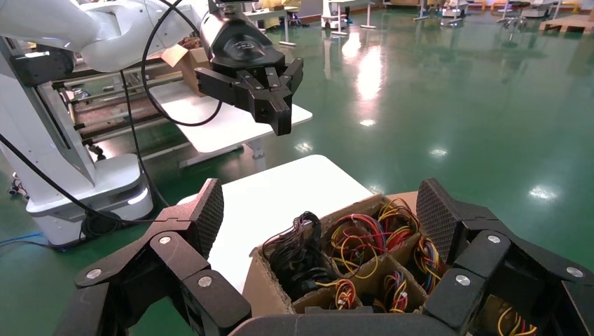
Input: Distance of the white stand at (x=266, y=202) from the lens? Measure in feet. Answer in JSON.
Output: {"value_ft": 3.1}
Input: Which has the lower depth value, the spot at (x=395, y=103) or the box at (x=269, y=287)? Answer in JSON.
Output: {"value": "box at (x=269, y=287)"}
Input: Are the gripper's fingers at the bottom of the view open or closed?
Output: Open.
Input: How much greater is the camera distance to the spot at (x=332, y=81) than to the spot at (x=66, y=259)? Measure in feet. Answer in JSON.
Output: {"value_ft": 7.0}
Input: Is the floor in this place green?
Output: Yes, it's green.
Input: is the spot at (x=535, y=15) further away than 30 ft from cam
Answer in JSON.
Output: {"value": false}
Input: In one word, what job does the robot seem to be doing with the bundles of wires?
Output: Picking
